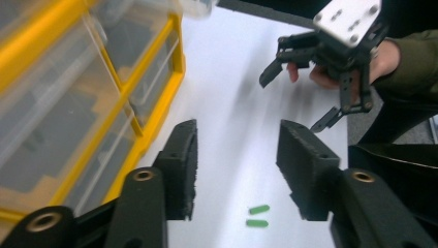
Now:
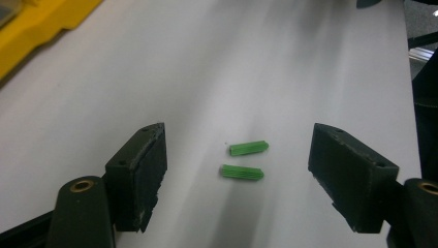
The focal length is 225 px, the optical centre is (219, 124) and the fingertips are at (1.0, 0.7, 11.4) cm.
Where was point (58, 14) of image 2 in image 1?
[151, 137]
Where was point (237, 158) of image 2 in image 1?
[254, 215]
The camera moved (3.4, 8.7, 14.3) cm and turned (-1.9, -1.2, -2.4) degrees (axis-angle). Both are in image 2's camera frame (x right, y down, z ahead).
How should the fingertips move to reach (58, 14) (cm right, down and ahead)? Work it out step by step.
Match in image 1: (151, 137)
Lens distortion: small
Corrected for the turn = (151, 137) rotated by (1.9, 1.2, 2.4) degrees = (156, 127)
Disparity in y = 127 - 14 = 113 px
Pixels from centre = 127 - 124 = 3 px
Depth = (focal length * move down - pixels from centre * move ahead) / disparity = (225 * 8.7 - 3 * 14.3) / 113 = (1957.5 - 42.9) / 113 = 1914.6 / 113 = 16.9 cm
Right of the camera ≈ -12.2 cm
Down from the camera ≈ -8.4 cm
Offset = (right, down, depth) - fingertips = (-12.2, -8.4, 16.9) - (1.0, 0.7, 11.4) = (-13.2, -9.1, 5.5) cm
Between the fingers? no
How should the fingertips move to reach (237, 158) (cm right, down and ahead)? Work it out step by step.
Match in image 1: (254, 215)
Lens distortion: small
Corrected for the turn = (254, 215) rotated by (1.9, 1.2, 2.4) degrees = (255, 208)
Disparity in y = 208 - 158 = 50 px
Pixels from centre = 208 - 124 = 84 px
Depth = (focal length * move down - pixels from centre * move ahead) / disparity = (225 * 8.7 - 84 * 14.3) / 50 = (1957.5 - 1201.2) / 50 = 756.3 / 50 = 15.1 cm
Right of the camera = (x - centre x) * depth / focal length = (237 - 219) * 15.1 / 225 = 1.2 cm
Down from the camera = (y - centre y) * depth / focal length = (158 - 124) * 15.1 / 225 = 2.3 cm
Offset = (right, down, depth) - fingertips = (1.2, 2.3, 15.1) - (1.0, 0.7, 11.4) = (0.2, 1.6, 3.7) cm
Between the fingers? no
